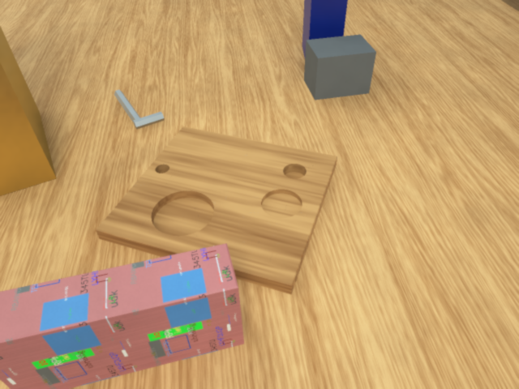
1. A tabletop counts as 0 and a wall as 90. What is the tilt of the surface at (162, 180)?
around 0 degrees
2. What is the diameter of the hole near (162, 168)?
around 1.2 cm
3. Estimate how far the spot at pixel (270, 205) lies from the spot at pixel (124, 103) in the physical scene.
around 21.5 cm
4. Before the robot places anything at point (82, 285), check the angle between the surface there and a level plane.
around 0 degrees
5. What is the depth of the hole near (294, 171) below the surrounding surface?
around 0.9 cm
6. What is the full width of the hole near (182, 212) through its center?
around 4.8 cm
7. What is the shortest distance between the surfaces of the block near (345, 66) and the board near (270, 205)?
around 10.1 cm
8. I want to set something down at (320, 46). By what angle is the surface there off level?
around 0 degrees
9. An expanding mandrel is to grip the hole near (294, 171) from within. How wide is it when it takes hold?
around 2.0 cm
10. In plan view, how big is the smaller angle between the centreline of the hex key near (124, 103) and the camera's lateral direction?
around 59 degrees
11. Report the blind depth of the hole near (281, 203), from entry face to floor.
around 0.5 cm
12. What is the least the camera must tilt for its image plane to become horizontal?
around 46 degrees
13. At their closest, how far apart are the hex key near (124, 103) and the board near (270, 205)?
around 3.4 cm
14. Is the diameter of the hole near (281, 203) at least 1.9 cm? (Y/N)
Y
